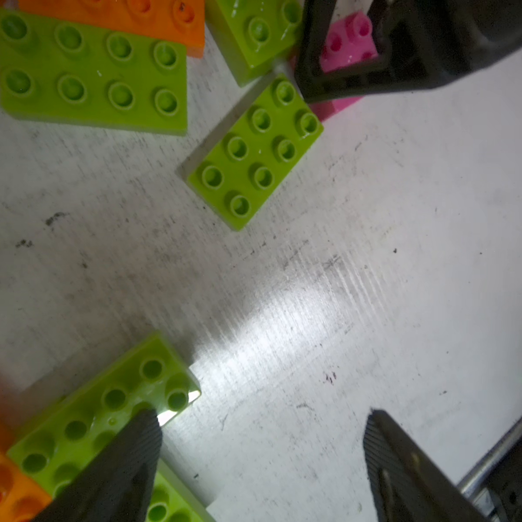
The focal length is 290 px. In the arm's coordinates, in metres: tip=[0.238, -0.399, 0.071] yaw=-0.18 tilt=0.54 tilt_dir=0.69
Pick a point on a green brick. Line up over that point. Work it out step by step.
Green brick: pixel (113, 407)
Where the gripper would land: (224, 362)
Offset right in the picture ~ -0.047 m
Offset up in the picture ~ -0.003 m
Picture right, in the arm's axes = (cos(yaw), sin(yaw)) = (cos(-0.18), sin(-0.18)) = (0.984, -0.179)
Picture up, in the arm's axes = (-sin(yaw), cos(yaw)) = (0.179, 0.984)
Move = offset right * picture right + offset up * picture up = -0.047 * (0.984, -0.179) + (-0.003) * (0.179, 0.984) = (-0.047, 0.005) m
Target = tip + move = (0.238, -0.399) + (-0.047, 0.005) = (0.191, -0.394) m
Distance to move = sqrt((-0.047)**2 + 0.005**2) = 0.047 m
Lined up before moving (within 0.02 m)? 0.047 >= 0.02, so no
